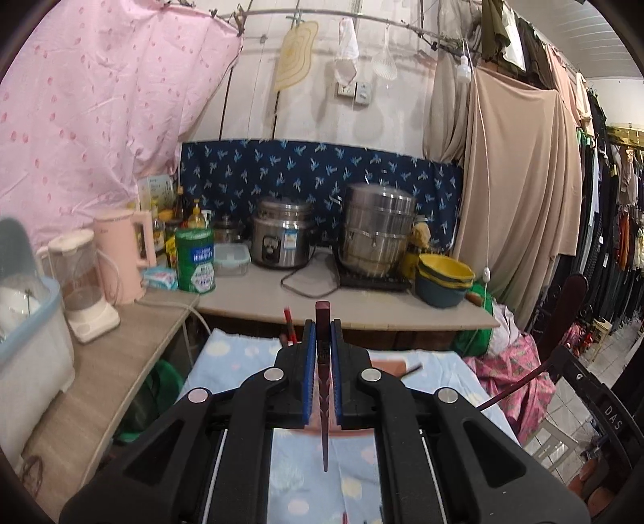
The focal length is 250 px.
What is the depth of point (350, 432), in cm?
36.0
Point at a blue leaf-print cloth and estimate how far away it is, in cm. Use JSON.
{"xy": [314, 169], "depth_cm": 108.5}
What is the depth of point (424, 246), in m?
0.99
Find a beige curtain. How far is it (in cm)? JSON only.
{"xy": [523, 181], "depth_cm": 92.5}
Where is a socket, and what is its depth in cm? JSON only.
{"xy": [362, 94], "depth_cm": 103.8}
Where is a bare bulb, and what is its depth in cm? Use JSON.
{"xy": [463, 70], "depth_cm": 70.1}
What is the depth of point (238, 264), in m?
0.82
